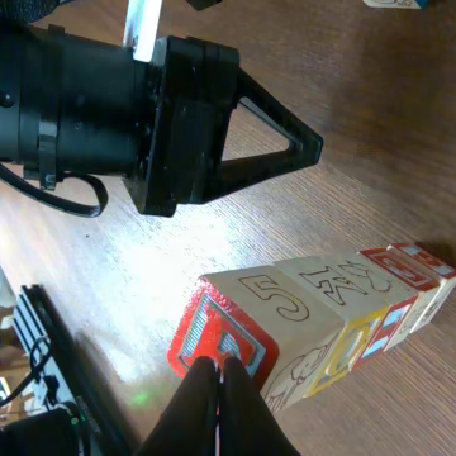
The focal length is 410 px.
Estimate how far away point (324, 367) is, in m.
0.121
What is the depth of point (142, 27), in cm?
16.2
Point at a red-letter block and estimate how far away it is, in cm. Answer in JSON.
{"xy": [253, 321], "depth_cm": 9.8}
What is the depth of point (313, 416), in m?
0.251
